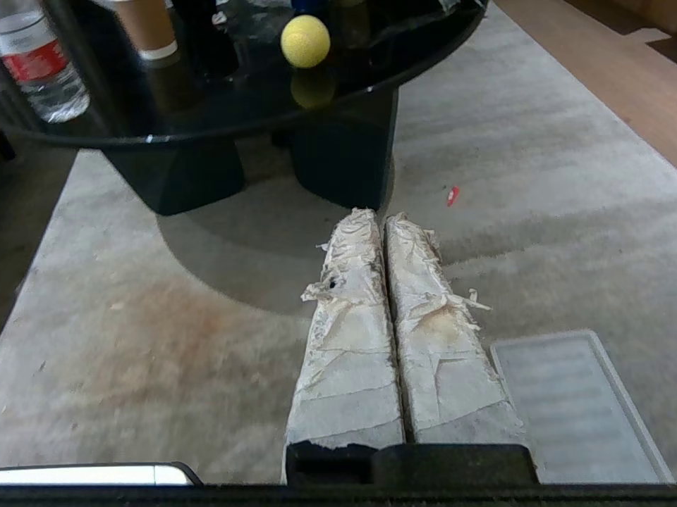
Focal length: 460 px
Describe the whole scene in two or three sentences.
A gripper with two fingers wrapped in worn, peeling pale tape points forward over a stained grey surface. Ahead of it is a glossy dark round tabletop on a dark base, holding a yellow ball, a clear bottle with a red label and a brown cup. A translucent flat plastic piece lies to the right of the fingers.
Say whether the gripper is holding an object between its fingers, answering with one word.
No
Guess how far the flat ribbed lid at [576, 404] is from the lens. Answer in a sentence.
The z-distance from the camera to the flat ribbed lid at [576, 404] is 27.3 inches.
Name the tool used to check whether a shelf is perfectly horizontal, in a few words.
A spirit level
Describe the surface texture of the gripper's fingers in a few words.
Rough, wrinkled and peeling
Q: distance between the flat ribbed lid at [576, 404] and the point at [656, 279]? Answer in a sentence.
The flat ribbed lid at [576, 404] and the point at [656, 279] sit about 12.8 inches from each other.
